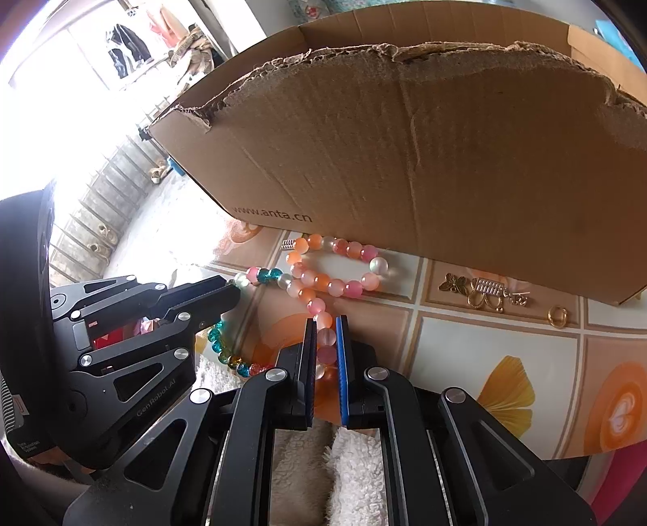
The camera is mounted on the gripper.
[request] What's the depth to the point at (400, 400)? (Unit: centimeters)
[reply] 6.9 centimeters
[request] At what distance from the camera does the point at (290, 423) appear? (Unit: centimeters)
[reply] 6.8 centimeters
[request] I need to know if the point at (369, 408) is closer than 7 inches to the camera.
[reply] Yep
